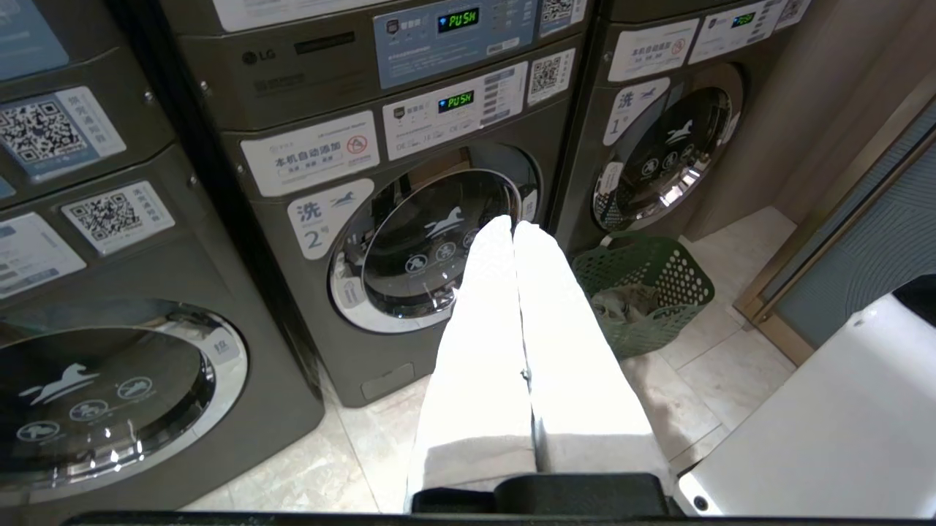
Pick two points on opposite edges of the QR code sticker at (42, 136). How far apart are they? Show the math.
True span ≈ 6.4 cm
Edge pixels: (34, 102), (48, 158)
Span in pixels = √((48 - 34)² + (158 - 102)²) = 58 px
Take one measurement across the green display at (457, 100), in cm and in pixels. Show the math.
True span ≈ 6.5 cm
Edge pixels: (438, 107), (473, 96)
Span in pixels = √((473 - 438)² + (107 - 96)²) = 37 px
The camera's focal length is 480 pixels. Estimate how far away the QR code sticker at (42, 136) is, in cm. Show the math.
Distance from the camera = focal length × true span / span in pixels = 480 × 6.4 / 58 = 53.0 cm
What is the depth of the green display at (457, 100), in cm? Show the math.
Distance from the camera = focal length × true span / span in pixels = 480 × 6.5 / 37 = 84.3 cm
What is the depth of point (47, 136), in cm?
53.5
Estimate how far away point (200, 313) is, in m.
0.851
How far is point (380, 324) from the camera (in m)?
1.152
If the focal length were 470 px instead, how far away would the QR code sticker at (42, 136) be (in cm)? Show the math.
Distance from the camera = focal length × true span / span in pixels = 470 × 6.4 / 58 = 51.9 cm
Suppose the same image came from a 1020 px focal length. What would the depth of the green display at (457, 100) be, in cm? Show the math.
Distance from the camera = focal length × true span / span in pixels = 1020 × 6.5 / 37 = 179.2 cm
